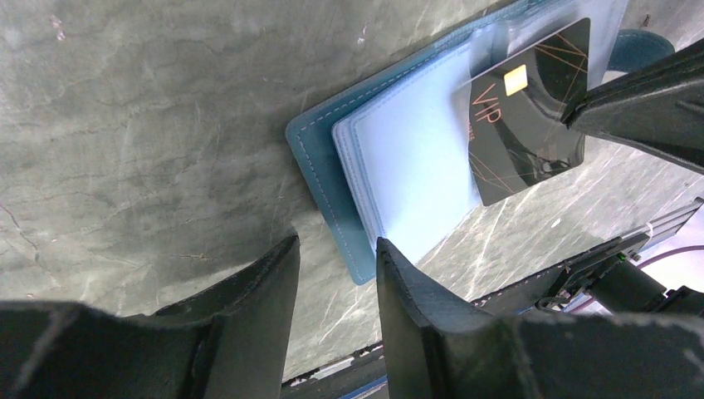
What's the z-distance of pixel x=487, y=47 from the camera? Roughly is fine.
About 13 cm.
what is distance of pixel x=188, y=58 to the camera
Roughly is fine.
About 9 cm.
At what distance from the camera does pixel x=261, y=100 appear? Roughly is fine.
About 11 cm.
what is distance of pixel x=559, y=221 to the camera
Roughly is fine.
About 30 cm.
Find the distance between pixel x=110, y=27 and the camera. Roughly is fine.
About 8 cm.
What's the depth of pixel x=529, y=65 in this frame? Roughly is fine.
About 14 cm.
distance from camera to pixel x=667, y=100? Roughly is fine.
About 14 cm.
